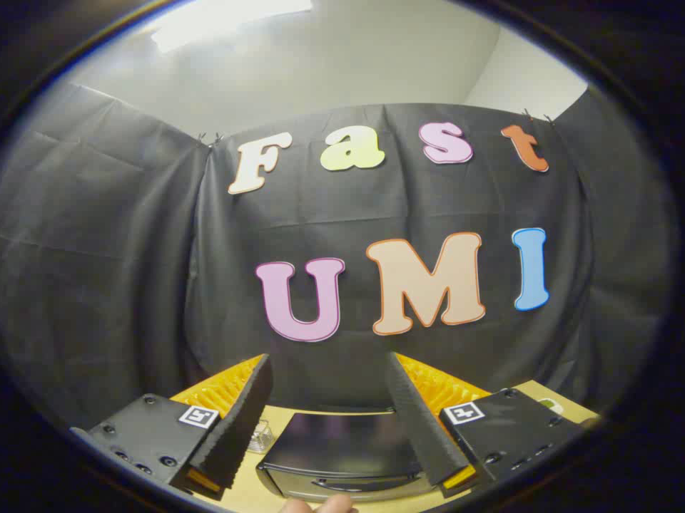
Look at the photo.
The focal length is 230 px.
What distance separates pixel (442, 115) from the camera?
(A) 99.4 cm
(B) 66.7 cm
(C) 30.0 cm
(D) 44.7 cm
B

Quick sanity check: pixel (158, 204) more than 30 cm out from the camera?
(A) No
(B) Yes
B

Please determine how far apart pixel (442, 115) and pixel (158, 204) are.
(A) 116.6 cm
(B) 191.1 cm
A

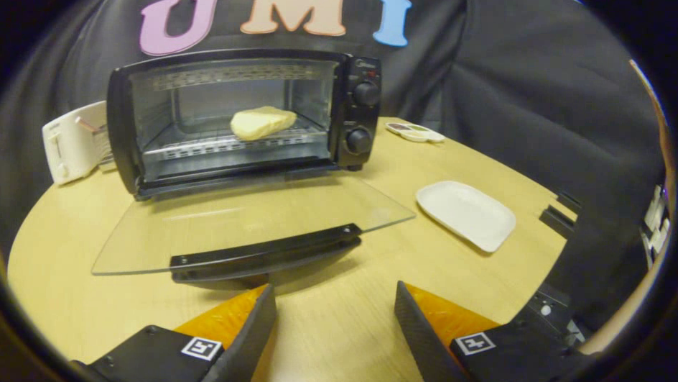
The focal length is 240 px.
What distance separates the black handle located at (268, 254) from the camera?
(A) 127.6 cm
(B) 61.3 cm
(C) 14.2 cm
(D) 29.5 cm
C

Quick sanity check: the black toaster oven located at (360, 109) more than 59 cm out from the camera?
(A) Yes
(B) No
B

Please determine how far apart the black toaster oven located at (360, 109) and the black handle located at (268, 254) are.
(A) 23.8 cm
(B) 34.2 cm
A

